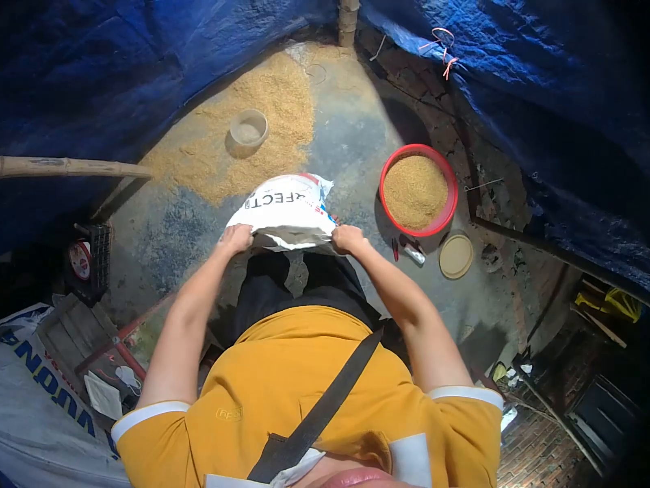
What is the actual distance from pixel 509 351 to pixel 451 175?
1.710 meters

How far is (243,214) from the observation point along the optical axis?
0.752m

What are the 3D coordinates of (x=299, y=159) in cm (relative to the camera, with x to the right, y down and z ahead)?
(-12.0, -41.4, 117.9)

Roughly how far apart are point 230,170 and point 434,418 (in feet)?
4.056

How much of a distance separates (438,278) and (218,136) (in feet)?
4.863

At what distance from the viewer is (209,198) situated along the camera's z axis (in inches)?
44.91

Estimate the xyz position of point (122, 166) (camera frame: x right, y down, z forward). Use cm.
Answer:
(-87.0, -34.1, 77.8)

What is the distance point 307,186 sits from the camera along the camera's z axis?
3.162ft

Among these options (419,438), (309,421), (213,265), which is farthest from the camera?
(213,265)

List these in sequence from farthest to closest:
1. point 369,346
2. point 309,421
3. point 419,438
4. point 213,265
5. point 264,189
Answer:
point 264,189, point 213,265, point 369,346, point 309,421, point 419,438

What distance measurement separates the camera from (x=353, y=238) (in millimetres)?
526

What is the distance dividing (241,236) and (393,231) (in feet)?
3.096

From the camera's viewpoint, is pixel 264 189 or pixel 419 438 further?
pixel 264 189

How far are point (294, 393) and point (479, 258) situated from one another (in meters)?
1.610

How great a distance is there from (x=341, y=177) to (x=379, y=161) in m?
0.223

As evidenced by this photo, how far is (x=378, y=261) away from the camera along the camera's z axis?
0.449 metres

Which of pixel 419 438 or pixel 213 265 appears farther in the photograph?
pixel 213 265

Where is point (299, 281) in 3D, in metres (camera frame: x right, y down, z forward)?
(-0.133, 0.190, 1.275)

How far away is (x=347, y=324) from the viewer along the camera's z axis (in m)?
0.361

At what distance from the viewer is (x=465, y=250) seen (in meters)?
1.397

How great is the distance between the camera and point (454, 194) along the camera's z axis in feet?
3.918

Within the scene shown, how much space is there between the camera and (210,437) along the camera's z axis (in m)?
0.154
